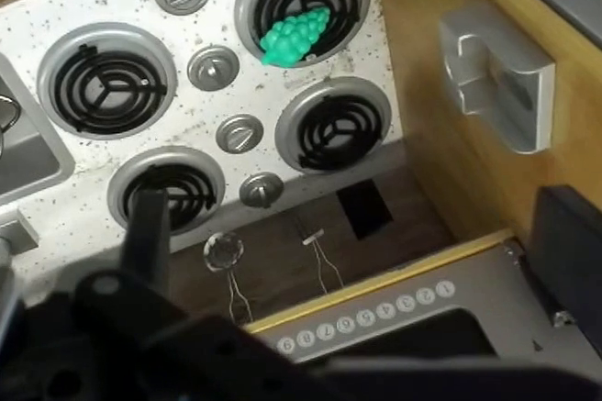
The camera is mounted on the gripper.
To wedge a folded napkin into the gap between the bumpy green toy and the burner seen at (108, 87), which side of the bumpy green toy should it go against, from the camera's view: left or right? left
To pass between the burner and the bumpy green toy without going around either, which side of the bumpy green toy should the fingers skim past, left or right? left
